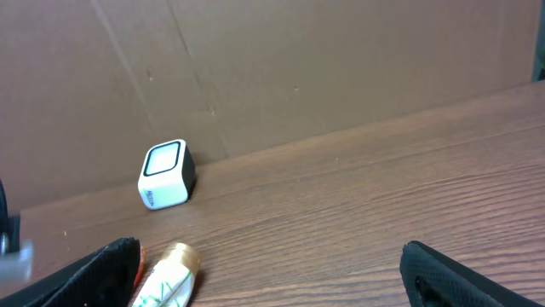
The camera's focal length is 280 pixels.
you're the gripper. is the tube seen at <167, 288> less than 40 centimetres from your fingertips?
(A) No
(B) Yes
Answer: B
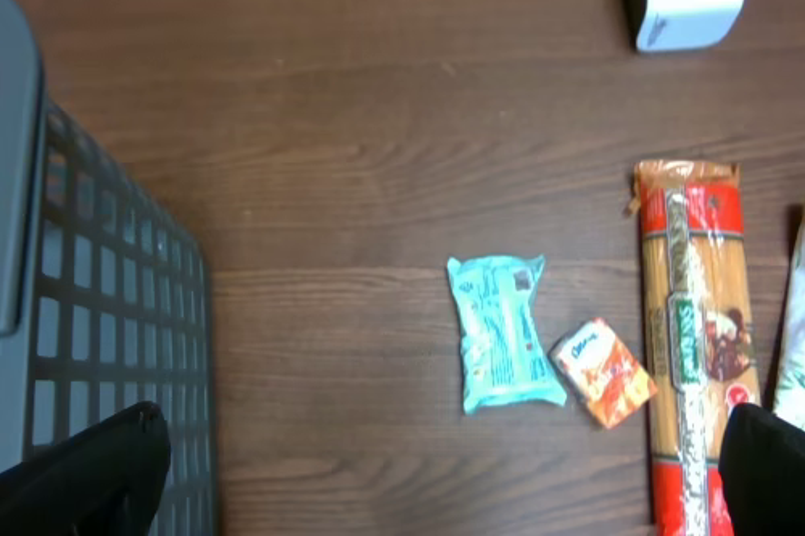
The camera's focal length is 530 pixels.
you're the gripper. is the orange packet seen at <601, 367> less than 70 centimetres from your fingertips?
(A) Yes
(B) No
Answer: A
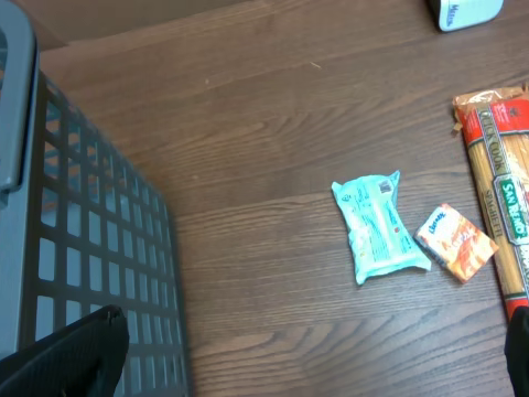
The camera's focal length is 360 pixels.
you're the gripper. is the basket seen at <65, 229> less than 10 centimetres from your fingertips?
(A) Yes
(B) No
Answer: B
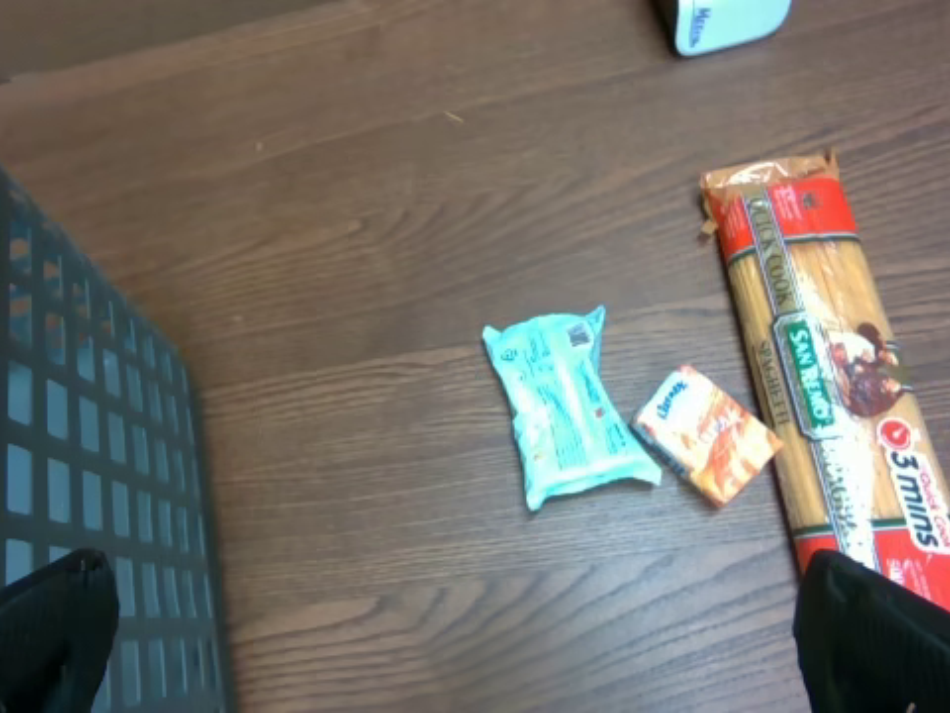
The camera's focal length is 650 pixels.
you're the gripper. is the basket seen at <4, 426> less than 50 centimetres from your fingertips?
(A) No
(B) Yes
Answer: B
